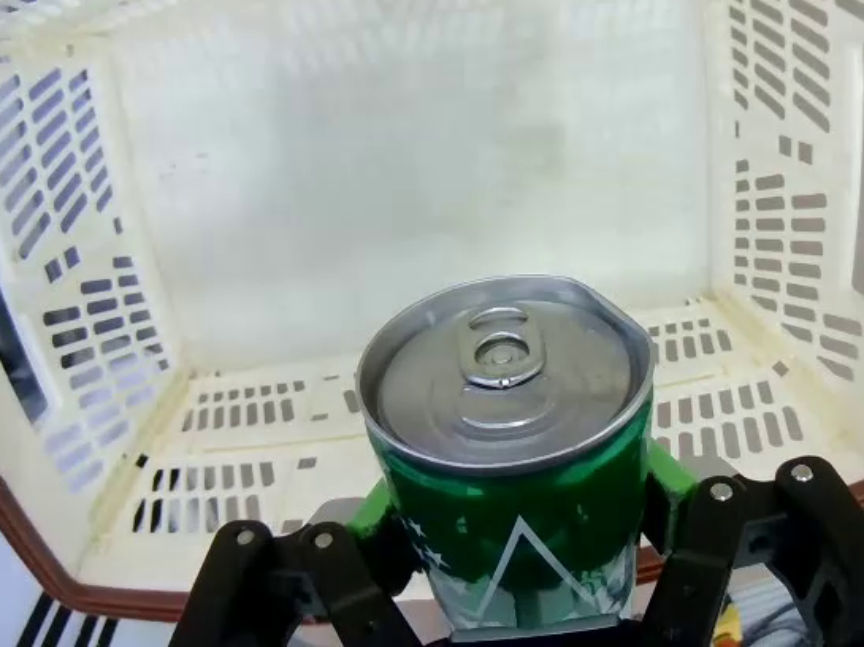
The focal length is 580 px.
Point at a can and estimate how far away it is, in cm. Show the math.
Pixel: (504, 392)
Opposite edges: (376, 452), (646, 452)
Apparent span = 646 - 376 = 270 px
True span ~ 5.1 cm
Distance from the camera = focal length * true span / apparent span = 580 * 5.1 / 270 = 11.0 cm
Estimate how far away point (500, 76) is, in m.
0.309
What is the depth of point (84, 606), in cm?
17.6
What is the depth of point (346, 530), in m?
0.103
